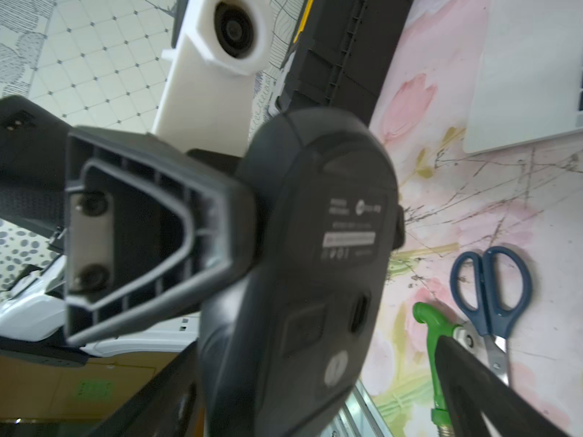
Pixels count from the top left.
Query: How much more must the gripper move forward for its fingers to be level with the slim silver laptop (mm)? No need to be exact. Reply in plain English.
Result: That'd be 173 mm.
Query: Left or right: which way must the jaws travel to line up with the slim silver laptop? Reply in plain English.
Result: The slim silver laptop? right.
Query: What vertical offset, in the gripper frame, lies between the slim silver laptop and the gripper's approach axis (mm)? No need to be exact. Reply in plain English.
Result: It's 97 mm up.
